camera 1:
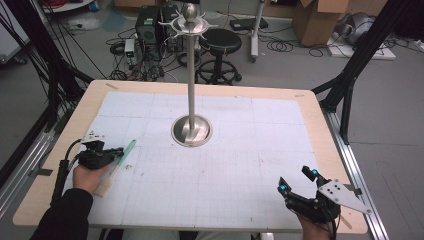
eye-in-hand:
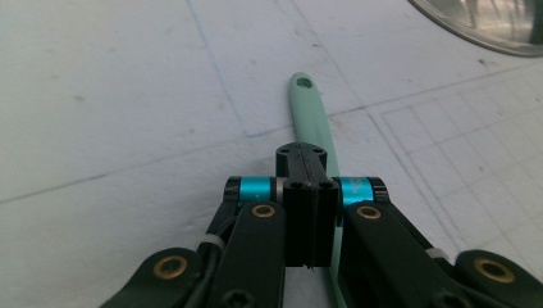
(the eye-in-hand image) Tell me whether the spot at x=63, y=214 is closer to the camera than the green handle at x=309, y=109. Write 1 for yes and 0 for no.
1
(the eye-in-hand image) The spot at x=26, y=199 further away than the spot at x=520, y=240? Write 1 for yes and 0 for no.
0
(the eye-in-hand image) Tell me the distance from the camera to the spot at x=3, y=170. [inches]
Around 4.0 inches.
